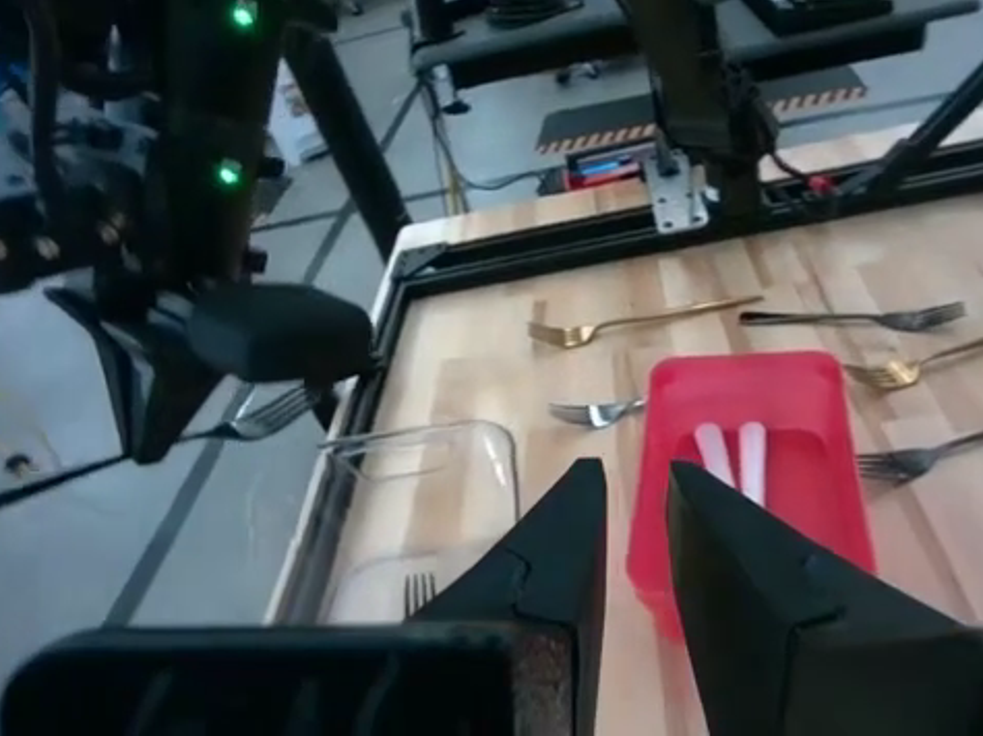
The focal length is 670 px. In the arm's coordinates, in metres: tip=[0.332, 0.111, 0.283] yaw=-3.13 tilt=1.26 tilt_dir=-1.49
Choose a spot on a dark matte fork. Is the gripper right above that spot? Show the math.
Dark matte fork: pixel (897, 466)
Going straight down, the gripper lands: below the image
Error right in the image ≈ 0.141 m
Error up in the image ≈ 0.235 m
Image right, in the arm's axes = (cos(yaw), sin(yaw)) = (cos(-3.13), sin(-3.13)) = (-1.000, -0.012)
Image up, in the arm's axes = (-sin(yaw), cos(yaw)) = (0.012, -1.000)
Move = error right × image right + error up × image up = 0.141 × (-1.000, -0.012) + 0.235 × (0.012, -1.000) = (-0.138, -0.237) m
New position = tip + move = (0.332, 0.111) + (-0.138, -0.237) = (0.194, -0.126) m
Distance to move = √((-0.138)² + (-0.237)²) = 0.274 m
Lined up (within 0.02 m)? 0.274 ≥ 0.02, so no
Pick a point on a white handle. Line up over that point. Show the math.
White handle: pixel (708, 437)
Going straight down, the gripper lands: below the image
Error right in the image ≈ 0.023 m
Error up in the image ≈ 0.279 m
Image right, in the arm's axes = (cos(yaw), sin(yaw)) = (cos(-3.13), sin(-3.13)) = (-1.000, -0.012)
Image up, in the arm's axes = (-sin(yaw), cos(yaw)) = (0.012, -1.000)
Move = error right × image right + error up × image up = 0.023 × (-1.000, -0.012) + 0.279 × (0.012, -1.000) = (-0.020, -0.279) m
New position = tip + move = (0.332, 0.111) + (-0.020, -0.279) = (0.312, -0.168) m
Distance to move = √((-0.020)² + (-0.279)²) = 0.280 m
Lined up before the move (within 0.02 m)? 0.280 ≥ 0.02, so no
